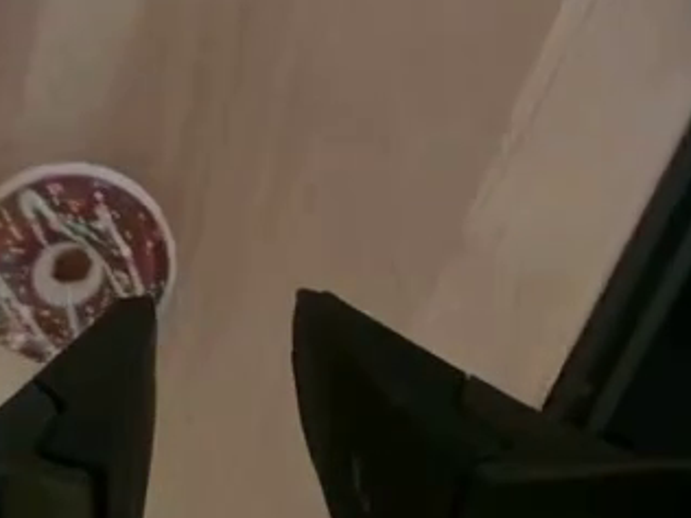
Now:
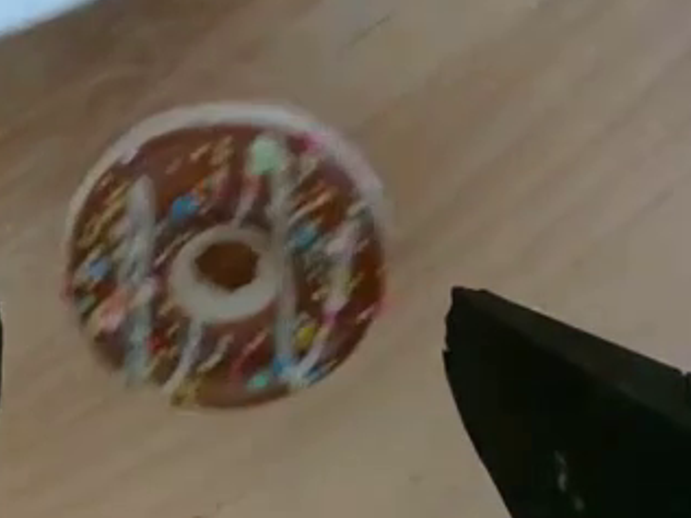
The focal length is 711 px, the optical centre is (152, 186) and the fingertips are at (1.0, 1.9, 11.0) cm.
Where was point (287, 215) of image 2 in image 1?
[65, 223]
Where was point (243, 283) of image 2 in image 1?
[88, 268]
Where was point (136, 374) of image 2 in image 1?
[53, 354]
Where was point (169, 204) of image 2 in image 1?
[1, 259]
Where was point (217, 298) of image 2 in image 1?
[78, 286]
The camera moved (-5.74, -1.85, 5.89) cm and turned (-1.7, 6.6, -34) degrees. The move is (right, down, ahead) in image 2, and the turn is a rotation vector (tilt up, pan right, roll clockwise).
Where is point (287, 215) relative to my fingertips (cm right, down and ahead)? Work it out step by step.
Match in image 1: (65, 223)
Lens distortion: small
Corrected for the turn = (65, 223) rotated by (1.7, -6.6, 34) degrees = (-15, 124)
Shift in x = -15 − 287 = -302 px
Pixels from centre = -15 − 152 = -167 px
Depth = (focal length × move right − pixels from centre × move ahead) / shift = (711 × (-5.74) − (-167) × 5.89) / (-302) = (-4081.14 − (-983.63)) / (-302) = -3097.51 / (-302) = 10.3 cm
Right of the camera = (x − centre x) × depth / focal length = (287 − 152) × 10.3 / 711 = 2.0 cm
Down from the camera = (y − centre y) × depth / focal length = (215 − 186) × 10.3 / 711 = 0.4 cm
From the fingertips = (right, down, depth) − fingertips = (2.0, 0.4, 10.3) − (1.0, 1.9, 11.0) = (1.0, -1.5, -0.7) cm
Between the fingers? maybe
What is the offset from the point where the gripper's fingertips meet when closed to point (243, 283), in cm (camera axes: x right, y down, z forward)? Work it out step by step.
Match in image 1: (88, 268)
Lens distortion: small
Corrected for the turn = (88, 268) rotated by (1.7, -6.6, 34) degrees = (-21, 175)
Shift in x = -21 − 243 = -264 px
Pixels from centre = -21 − 152 = -173 px
Depth = (focal length × move right − pixels from centre × move ahead) / shift = (711 × (-5.74) − (-173) × 5.89) / (-264) = (-4081.14 − (-1018.97)) / (-264) = -3062.17 / (-264) = 11.6 cm
Right of the camera = (x − centre x) × depth / focal length = (243 − 152) × 11.6 / 711 = 1.5 cm
Down from the camera = (y − centre y) × depth / focal length = (283 − 186) × 11.6 / 711 = 1.6 cm
From the fingertips = (right, down, depth) − fingertips = (1.5, 1.6, 11.6) − (1.0, 1.9, 11.0) = (0.5, -0.3, 0.6) cm
Between the fingers? maybe
